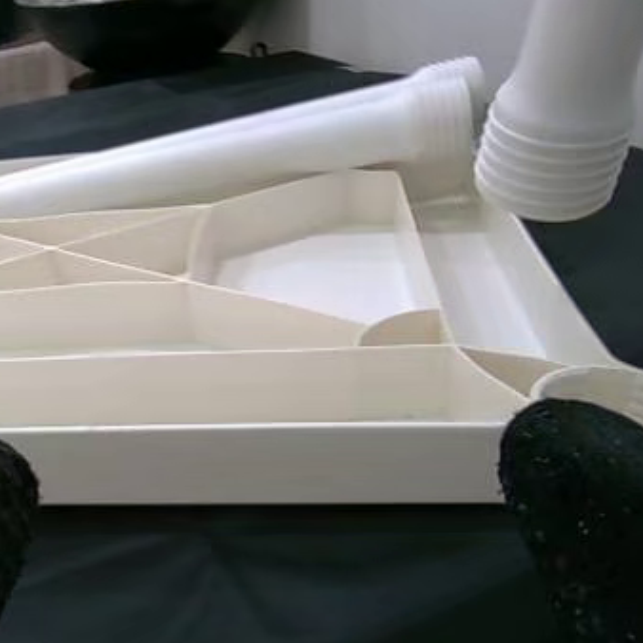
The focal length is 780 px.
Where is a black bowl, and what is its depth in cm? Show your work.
Pixel: (78, 31)
Edge pixels: (42, 34), (243, 23)
Size in pixels = √((243 - 42)² + (34 - 23)²) = 201 px
Physical size ≈ 24.5 cm
Depth = focal length × physical size / size in pixels = 780 × 24.5 / 201 = 95.1 cm
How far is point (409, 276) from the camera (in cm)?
33.9
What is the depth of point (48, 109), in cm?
80.3
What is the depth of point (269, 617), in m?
0.212
